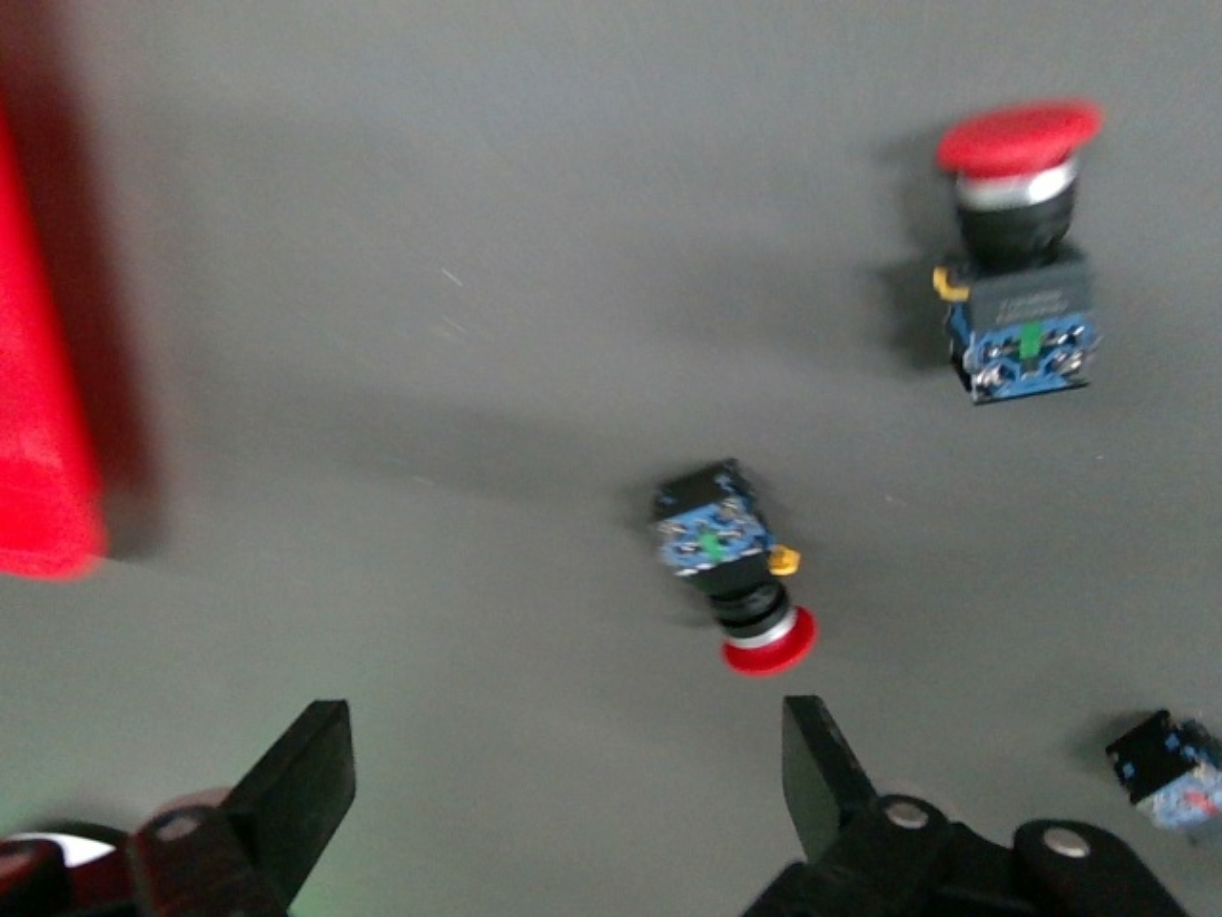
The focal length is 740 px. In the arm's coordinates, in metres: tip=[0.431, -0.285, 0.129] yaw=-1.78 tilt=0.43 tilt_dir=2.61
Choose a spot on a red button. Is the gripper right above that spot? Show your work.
Red button: pixel (1028, 138)
Where the gripper would land: (639, 459)
Offset right in the image ≈ 0.110 m
Offset up in the image ≈ 0.114 m
Image right, in the arm's axes = (cos(yaw), sin(yaw)) = (cos(-1.78), sin(-1.78)) = (-0.208, -0.978)
Image up, in the arm's axes = (-sin(yaw), cos(yaw)) = (0.978, -0.208)
Move = offset right × image right + offset up × image up = 0.110 × (-0.208, -0.978) + 0.114 × (0.978, -0.208) = (0.089, -0.131) m
Goal = tip + move = (0.431, -0.285) + (0.089, -0.131) = (0.520, -0.416) m
Length of the move = √(0.089² + (-0.131)²) = 0.158 m
Lined up (within 0.02 m)? 0.158 ≥ 0.02, so no
